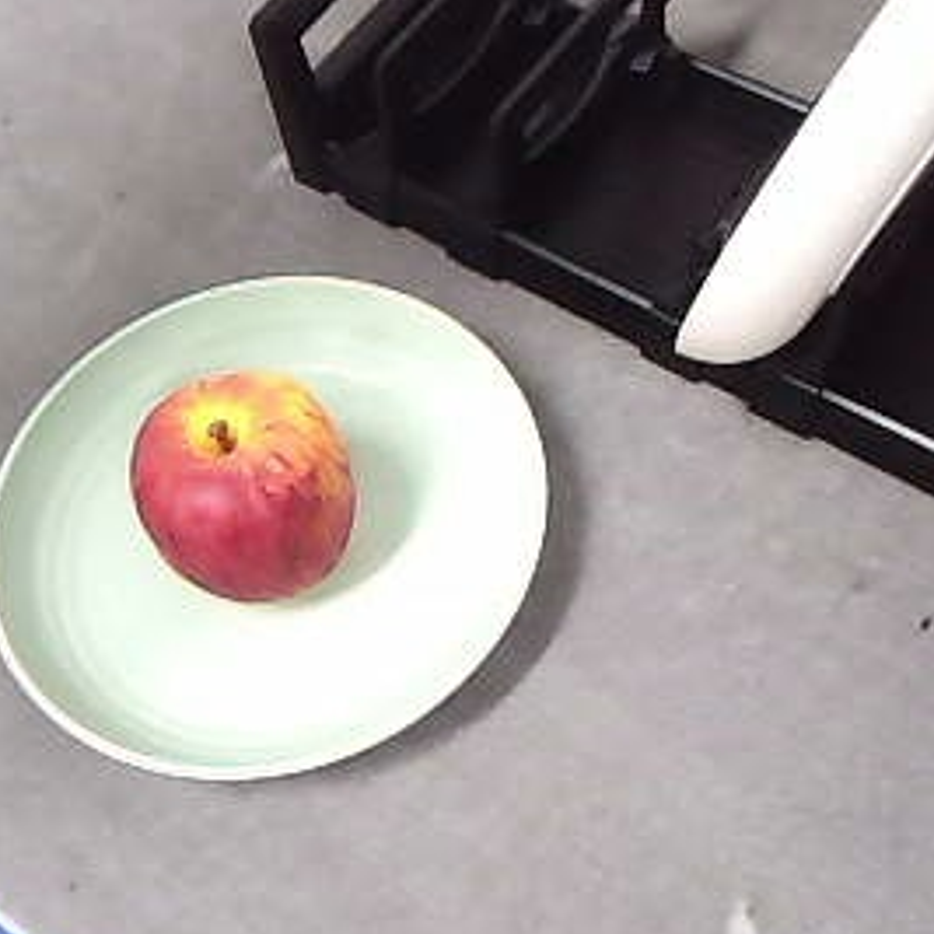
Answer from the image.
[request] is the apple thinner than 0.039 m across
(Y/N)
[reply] N
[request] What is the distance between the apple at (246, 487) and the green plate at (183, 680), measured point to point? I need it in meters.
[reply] 0.080 m
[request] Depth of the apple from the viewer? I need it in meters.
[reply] 0.492 m
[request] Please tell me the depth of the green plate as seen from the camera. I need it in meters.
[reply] 0.539 m
